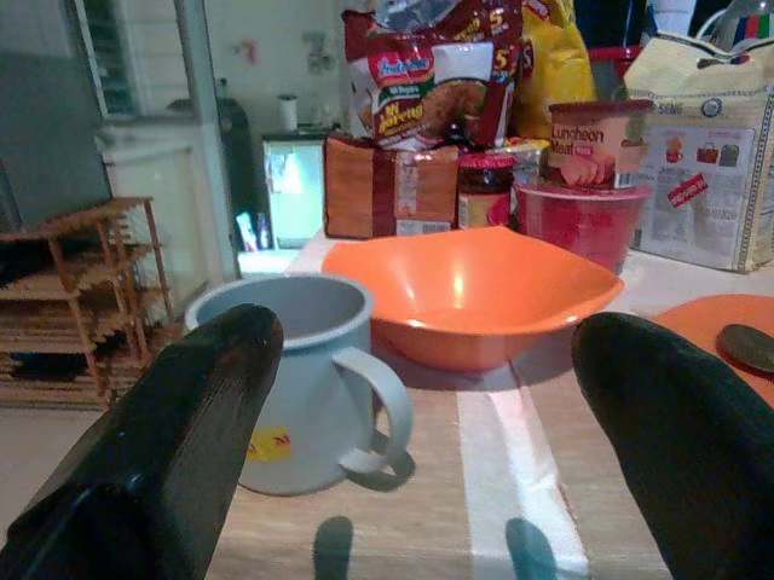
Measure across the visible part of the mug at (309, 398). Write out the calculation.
Real span ≈ 10.9 cm
Opposite edges: (267, 276), (339, 481)
Span in the image = √((339 − 267)² + (481 − 276)²) = 217 px
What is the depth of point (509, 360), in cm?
31.5
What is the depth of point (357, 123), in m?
0.601
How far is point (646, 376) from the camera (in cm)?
7.9
